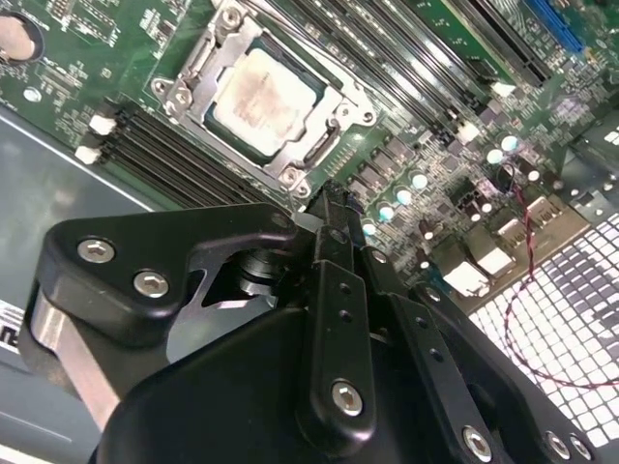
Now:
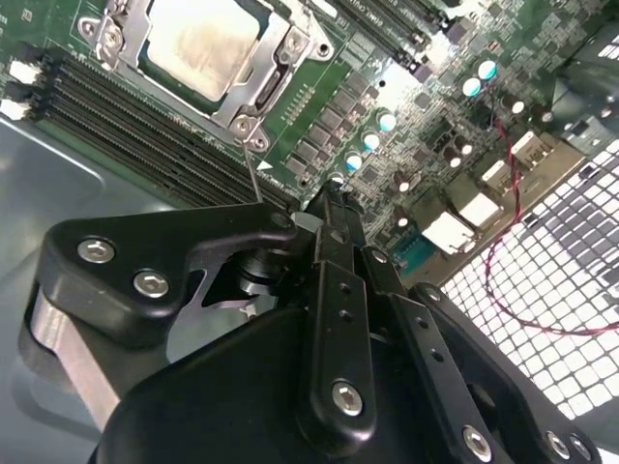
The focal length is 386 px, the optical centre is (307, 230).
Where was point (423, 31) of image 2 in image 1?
[456, 107]
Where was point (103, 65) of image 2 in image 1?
[170, 119]
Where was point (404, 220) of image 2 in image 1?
[426, 264]
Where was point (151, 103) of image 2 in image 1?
[208, 152]
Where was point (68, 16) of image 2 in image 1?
[142, 76]
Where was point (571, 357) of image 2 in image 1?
[574, 402]
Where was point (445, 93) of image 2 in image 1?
[470, 158]
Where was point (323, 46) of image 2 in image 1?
[368, 114]
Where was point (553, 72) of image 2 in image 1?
[564, 146]
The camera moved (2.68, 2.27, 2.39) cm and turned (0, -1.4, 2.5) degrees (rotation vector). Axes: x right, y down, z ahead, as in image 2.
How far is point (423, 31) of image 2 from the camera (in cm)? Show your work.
Match in image 1: (456, 107)
Lens distortion: small
Corrected for the turn = (456, 107) rotated by (0, 1.4, -2.5) degrees = (461, 99)
Disparity in y = 99 − 31 = 68 px
Pixels from centre = 99 − 230 = -131 px
Depth = (focal length × move down − pixels from centre × move ahead) ÷ disparity = (386 × 2.27 − (-131) × 2.39) ÷ 68 = (876.22 − (-313.09)) ÷ 68 = 1189.31 ÷ 68 = 17.5 cm
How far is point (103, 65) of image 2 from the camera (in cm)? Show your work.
Match in image 1: (170, 119)
Lens distortion: small
Corrected for the turn = (170, 119) rotated by (0, 1.4, -2.5) degrees = (176, 126)
Disparity in x = 176 − 103 = 73 px
Pixels from centre = 176 − 307 = -131 px
Depth = (focal length × move right − pixels from centre × move ahead) ÷ disparity = (386 × 2.68 − (-131) × 2.39) ÷ 73 = (1034.48 − (-313.09)) ÷ 73 = 1347.57 ÷ 73 = 18.5 cm
